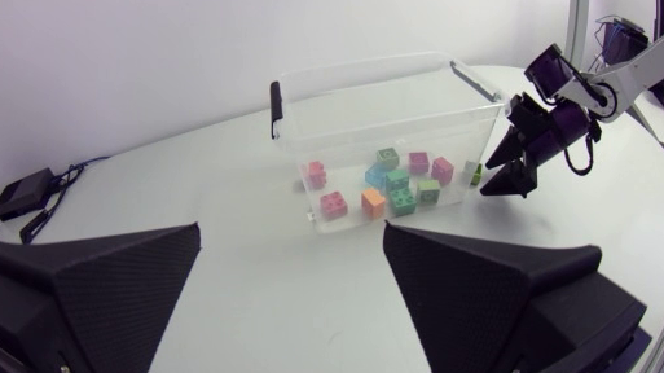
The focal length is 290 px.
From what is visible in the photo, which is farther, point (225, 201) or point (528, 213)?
point (225, 201)

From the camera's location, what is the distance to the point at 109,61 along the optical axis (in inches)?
18.92

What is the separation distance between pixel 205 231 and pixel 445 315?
42.5 cm

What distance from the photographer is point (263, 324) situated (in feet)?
1.03

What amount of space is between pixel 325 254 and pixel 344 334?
11.6cm

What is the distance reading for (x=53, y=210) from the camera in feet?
1.54

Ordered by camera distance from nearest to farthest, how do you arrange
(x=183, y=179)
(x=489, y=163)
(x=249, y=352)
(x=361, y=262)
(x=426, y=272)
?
(x=426, y=272) < (x=249, y=352) < (x=361, y=262) < (x=489, y=163) < (x=183, y=179)

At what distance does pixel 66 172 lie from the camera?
544 millimetres

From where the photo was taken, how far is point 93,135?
0.57m

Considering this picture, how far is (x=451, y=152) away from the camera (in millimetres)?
336

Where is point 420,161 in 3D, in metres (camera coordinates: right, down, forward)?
(0.104, -0.028, 0.335)

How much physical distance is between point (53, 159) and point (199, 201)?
56.9cm

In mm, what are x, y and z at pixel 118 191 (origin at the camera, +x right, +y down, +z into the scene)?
(-457, 22, 513)

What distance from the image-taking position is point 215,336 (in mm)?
302

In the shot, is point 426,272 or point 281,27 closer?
point 426,272

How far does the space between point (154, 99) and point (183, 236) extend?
0.66 metres

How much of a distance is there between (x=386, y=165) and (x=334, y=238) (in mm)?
134

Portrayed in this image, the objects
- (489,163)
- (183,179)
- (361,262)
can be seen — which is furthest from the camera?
(183,179)

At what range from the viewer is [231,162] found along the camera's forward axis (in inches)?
21.72

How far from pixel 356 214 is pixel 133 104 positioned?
0.59 m

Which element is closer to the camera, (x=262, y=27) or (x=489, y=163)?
(x=489, y=163)

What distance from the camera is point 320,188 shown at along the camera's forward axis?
0.34 metres

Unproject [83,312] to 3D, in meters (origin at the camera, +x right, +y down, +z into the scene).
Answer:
(-0.048, 0.028, 0.039)
